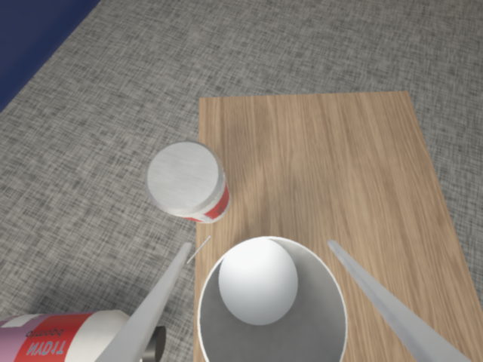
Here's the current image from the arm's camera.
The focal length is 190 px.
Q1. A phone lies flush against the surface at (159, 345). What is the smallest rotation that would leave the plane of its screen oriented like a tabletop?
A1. 90°

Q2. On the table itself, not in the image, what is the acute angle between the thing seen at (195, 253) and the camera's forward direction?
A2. 39°

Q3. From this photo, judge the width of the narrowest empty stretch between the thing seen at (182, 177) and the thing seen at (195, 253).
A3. 1.6 cm

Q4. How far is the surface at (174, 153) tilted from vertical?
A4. 90°

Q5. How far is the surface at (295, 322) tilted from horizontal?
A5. 89°

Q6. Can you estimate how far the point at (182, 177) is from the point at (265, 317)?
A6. 20.1 cm

